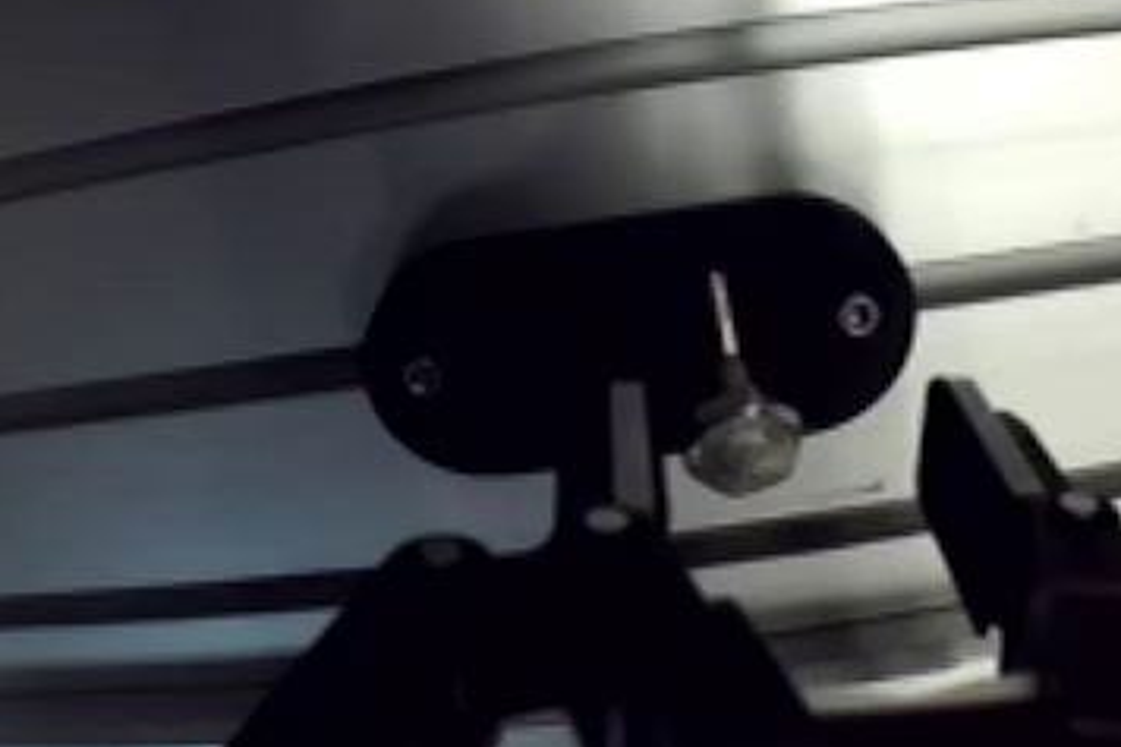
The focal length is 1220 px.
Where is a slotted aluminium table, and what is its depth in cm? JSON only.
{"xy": [1084, 118], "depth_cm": 21.6}
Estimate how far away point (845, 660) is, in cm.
25.3
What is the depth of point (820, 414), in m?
0.225
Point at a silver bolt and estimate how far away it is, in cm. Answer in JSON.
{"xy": [741, 445], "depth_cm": 18.4}
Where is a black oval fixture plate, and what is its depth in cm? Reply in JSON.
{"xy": [625, 338], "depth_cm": 22.0}
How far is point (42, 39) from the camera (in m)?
0.217
